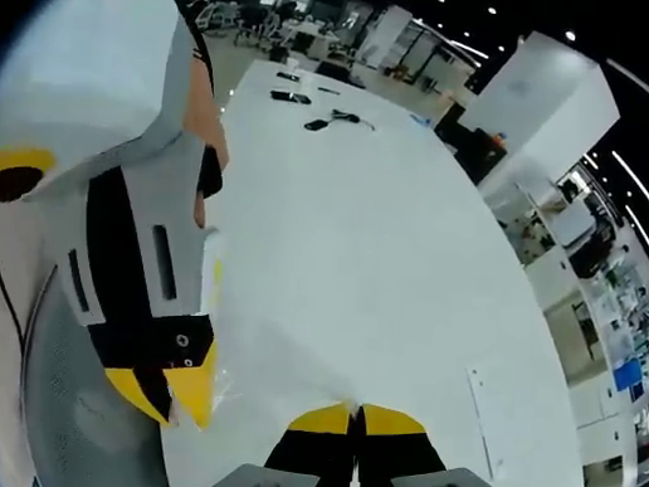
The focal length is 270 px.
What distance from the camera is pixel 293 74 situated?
119.7 cm

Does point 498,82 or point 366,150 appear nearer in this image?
point 366,150

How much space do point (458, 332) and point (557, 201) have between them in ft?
8.006

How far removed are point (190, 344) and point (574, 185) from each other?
609.3 cm

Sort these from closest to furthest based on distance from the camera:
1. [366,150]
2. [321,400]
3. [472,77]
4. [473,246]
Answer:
[321,400], [473,246], [366,150], [472,77]

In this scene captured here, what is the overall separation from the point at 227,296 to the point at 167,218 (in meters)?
0.340

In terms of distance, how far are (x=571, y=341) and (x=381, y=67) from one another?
6.455m

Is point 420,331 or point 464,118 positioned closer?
point 420,331

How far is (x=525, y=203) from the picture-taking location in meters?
2.503

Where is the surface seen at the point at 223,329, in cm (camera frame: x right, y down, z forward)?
(-15.0, 12.0, 35.4)

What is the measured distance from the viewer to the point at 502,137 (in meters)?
2.142

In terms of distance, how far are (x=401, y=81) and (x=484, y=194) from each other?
421.3 centimetres

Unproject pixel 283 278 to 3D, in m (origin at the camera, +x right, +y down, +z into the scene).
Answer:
(-0.070, 0.059, 0.448)

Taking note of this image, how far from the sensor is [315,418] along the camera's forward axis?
0.081 m

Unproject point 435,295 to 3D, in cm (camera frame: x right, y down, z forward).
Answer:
(25.7, 11.7, 56.9)

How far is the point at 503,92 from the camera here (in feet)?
7.155

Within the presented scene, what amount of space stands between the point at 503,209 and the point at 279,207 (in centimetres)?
301.6

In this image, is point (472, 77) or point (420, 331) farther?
point (472, 77)

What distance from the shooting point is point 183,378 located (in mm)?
91

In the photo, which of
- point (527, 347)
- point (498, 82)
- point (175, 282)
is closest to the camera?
point (175, 282)

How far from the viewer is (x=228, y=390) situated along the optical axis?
301 mm

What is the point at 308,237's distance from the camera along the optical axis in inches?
20.81

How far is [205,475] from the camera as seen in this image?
212mm
